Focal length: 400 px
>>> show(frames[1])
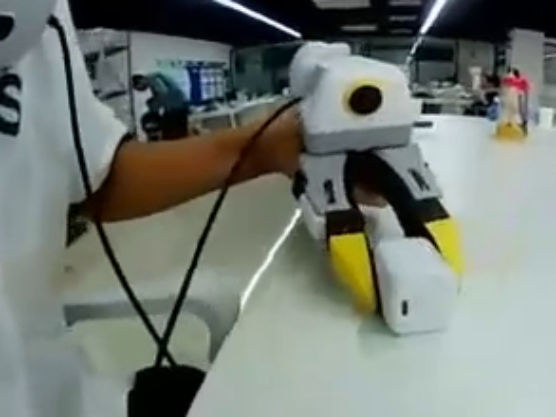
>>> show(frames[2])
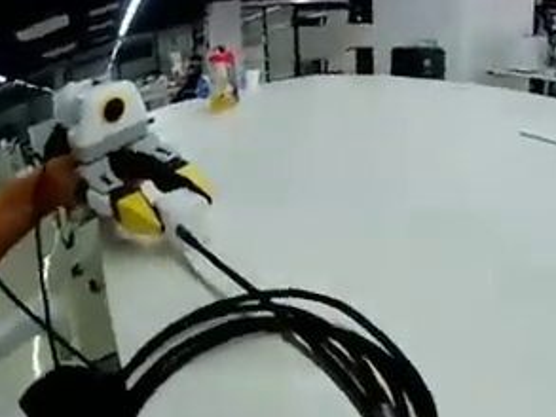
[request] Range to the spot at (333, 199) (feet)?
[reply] The distance between the camera and the spot at (333, 199) comes out to 1ft.
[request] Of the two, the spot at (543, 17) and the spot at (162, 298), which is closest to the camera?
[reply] Out of the spot at (543, 17) and the spot at (162, 298), closest to the camera is the spot at (162, 298).
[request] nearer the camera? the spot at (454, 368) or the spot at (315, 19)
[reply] Of the spot at (454, 368) and the spot at (315, 19), nearest the camera position is the spot at (454, 368).
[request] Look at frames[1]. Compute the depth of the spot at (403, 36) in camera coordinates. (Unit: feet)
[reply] Seen from the camera, the spot at (403, 36) lies at a depth of 20ft.
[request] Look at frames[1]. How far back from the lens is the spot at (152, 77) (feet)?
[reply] Looking through the camera, the spot at (152, 77) is about 19ft away.
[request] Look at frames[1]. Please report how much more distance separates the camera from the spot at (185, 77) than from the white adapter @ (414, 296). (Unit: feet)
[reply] The offset in depth of the spot at (185, 77) relative to the white adapter @ (414, 296) is 20ft.
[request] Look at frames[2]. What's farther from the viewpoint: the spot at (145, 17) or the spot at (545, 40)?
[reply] Of the spot at (145, 17) and the spot at (545, 40), the more remote from the camera is the spot at (145, 17).
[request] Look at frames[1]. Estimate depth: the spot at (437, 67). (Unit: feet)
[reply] The estimated depth of the spot at (437, 67) from the camera is 20ft.
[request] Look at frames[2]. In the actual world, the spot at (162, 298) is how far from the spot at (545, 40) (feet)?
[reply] The segment joining the spot at (162, 298) and the spot at (545, 40) has a length of 10ft.
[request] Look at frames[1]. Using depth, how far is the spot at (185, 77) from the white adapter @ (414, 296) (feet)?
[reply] Between the spot at (185, 77) and the white adapter @ (414, 296), the distance is 22ft.
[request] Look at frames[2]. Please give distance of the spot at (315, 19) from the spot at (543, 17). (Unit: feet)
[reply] Measured in 3D, the distance from the spot at (315, 19) to the spot at (543, 17) is 13ft.
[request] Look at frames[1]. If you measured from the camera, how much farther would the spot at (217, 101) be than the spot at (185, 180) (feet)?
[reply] Depth-wise, the spot at (217, 101) exceeds the spot at (185, 180) by 21ft.
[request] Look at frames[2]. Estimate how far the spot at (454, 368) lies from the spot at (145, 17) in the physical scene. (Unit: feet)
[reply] The 3D distance between the spot at (145, 17) and the spot at (454, 368) comes to 23ft.
